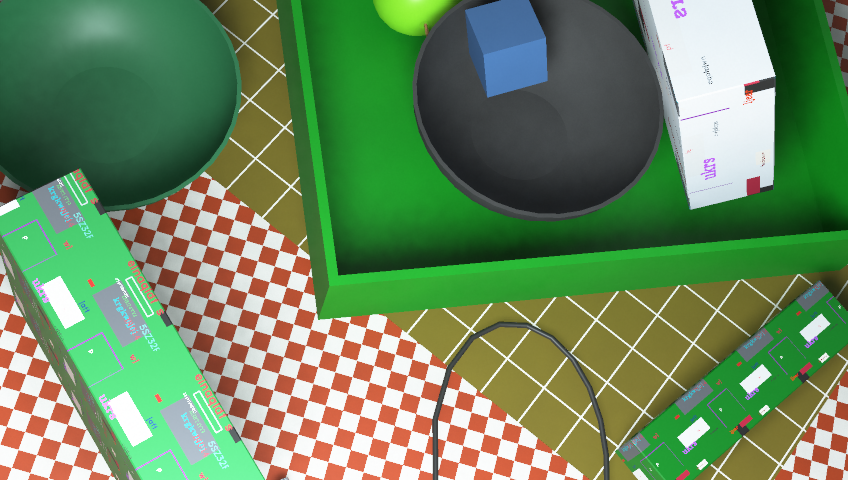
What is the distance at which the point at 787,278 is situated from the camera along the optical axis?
1085 mm

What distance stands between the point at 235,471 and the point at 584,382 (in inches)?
12.61

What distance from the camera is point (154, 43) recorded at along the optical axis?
105.0 centimetres

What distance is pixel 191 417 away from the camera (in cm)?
79.8

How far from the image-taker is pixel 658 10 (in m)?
0.932

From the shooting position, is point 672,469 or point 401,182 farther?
point 401,182

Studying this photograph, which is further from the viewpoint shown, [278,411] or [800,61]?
[800,61]

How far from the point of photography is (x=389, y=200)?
104.9 cm

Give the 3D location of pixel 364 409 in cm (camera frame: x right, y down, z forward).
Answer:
(-4.1, 11.7, 99.5)

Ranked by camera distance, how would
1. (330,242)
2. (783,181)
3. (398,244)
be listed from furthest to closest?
1. (783,181)
2. (398,244)
3. (330,242)

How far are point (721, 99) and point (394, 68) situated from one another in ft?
0.909

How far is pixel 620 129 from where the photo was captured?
42.17 inches

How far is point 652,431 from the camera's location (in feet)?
3.226

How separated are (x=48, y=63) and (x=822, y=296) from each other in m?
0.582

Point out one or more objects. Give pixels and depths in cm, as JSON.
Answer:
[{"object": "bowl", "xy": [546, 125], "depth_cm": 108.7}]

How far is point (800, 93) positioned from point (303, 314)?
425 millimetres

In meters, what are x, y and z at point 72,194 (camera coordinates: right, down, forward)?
(-0.203, -0.026, 0.831)

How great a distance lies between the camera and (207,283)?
1.007m
